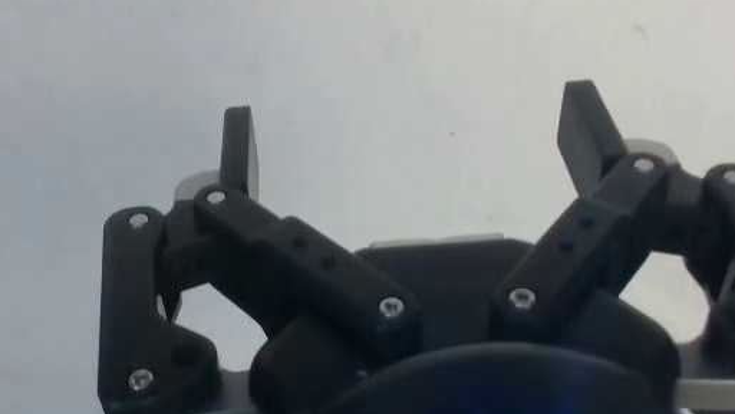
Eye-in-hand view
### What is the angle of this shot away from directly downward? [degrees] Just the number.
43

